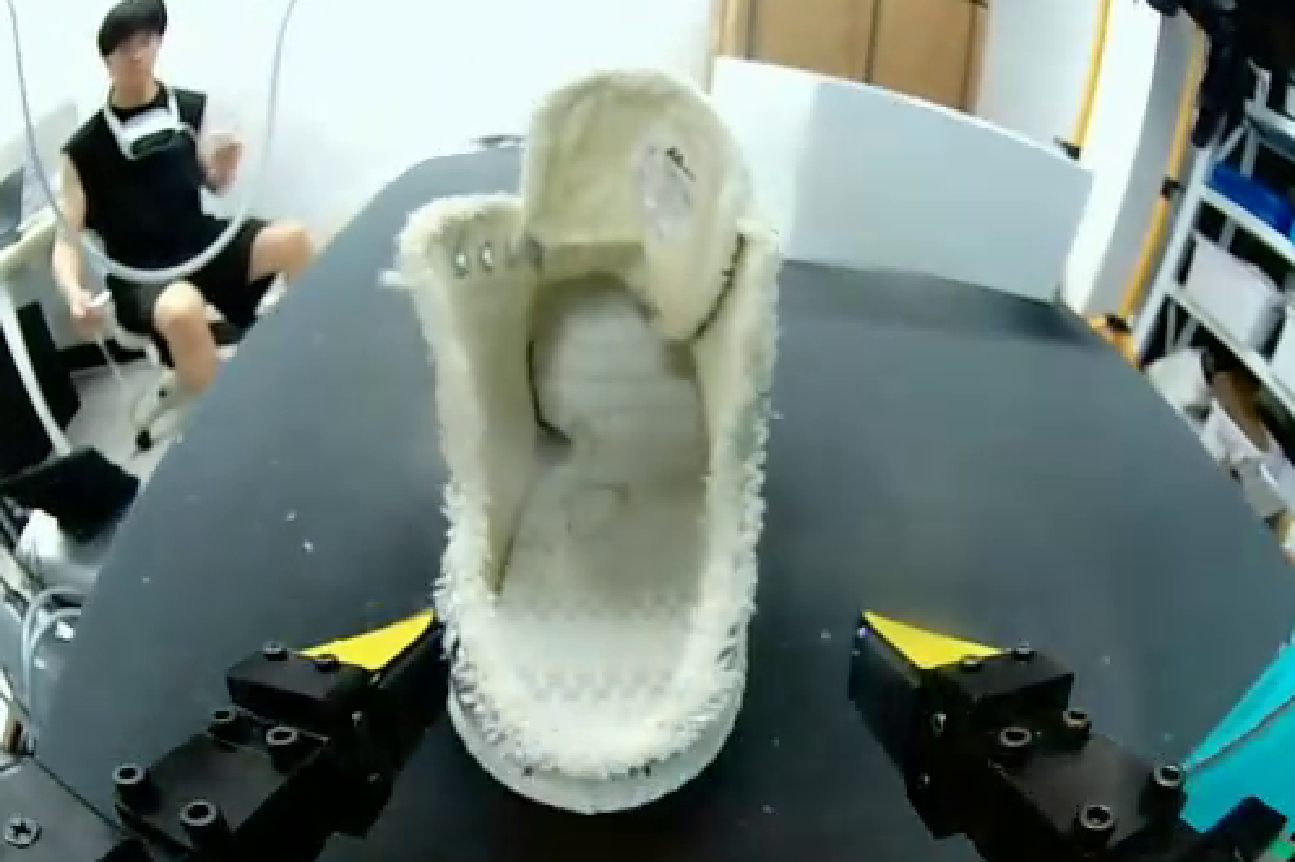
Check whether the width of the shoe is under 1 inch. Return a boolean.
Answer: False
How far is the shoe from me, looking through this camera, in inches?
Answer: 7.2 inches
